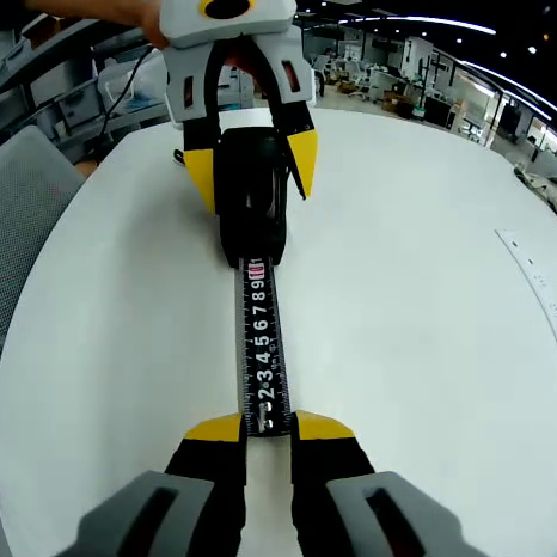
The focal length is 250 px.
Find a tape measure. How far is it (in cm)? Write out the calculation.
Position in the image: (264, 381)
Edge pixels: (242, 349), (281, 344)
Size in pixels = √((281 - 242)² + (349 - 344)²) = 39 px
True size ≈ 2.1 cm
Depth = focal length × true size / size in pixels = 250 × 2.1 / 39 = 13.5 cm
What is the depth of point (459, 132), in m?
2.982
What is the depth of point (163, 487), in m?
0.049
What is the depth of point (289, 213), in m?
0.220
